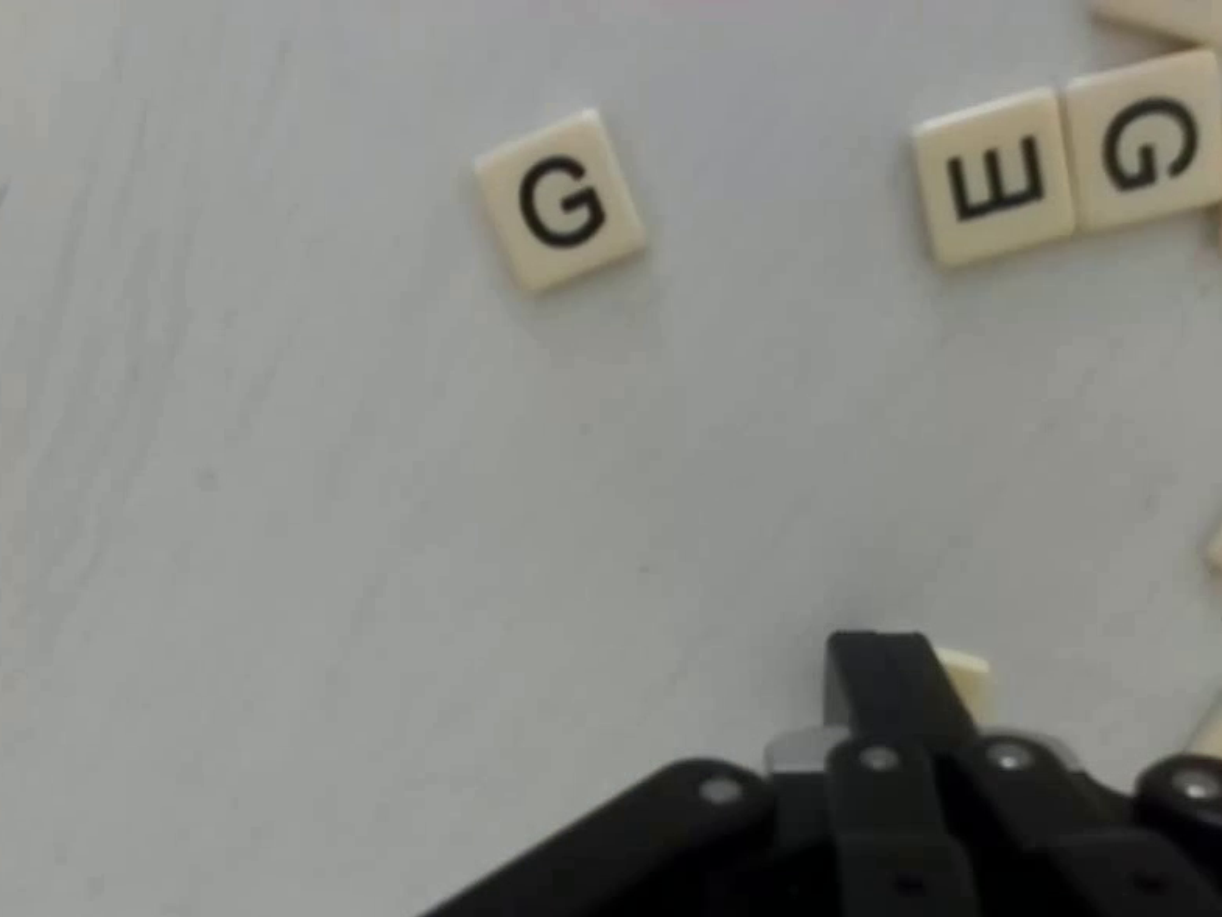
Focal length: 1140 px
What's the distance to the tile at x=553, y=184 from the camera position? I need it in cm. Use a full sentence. In camera coordinates, the tile at x=553, y=184 has a depth of 15.3 cm.
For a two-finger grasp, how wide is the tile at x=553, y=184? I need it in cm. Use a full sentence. The breadth of the tile at x=553, y=184 is about 1.8 cm.
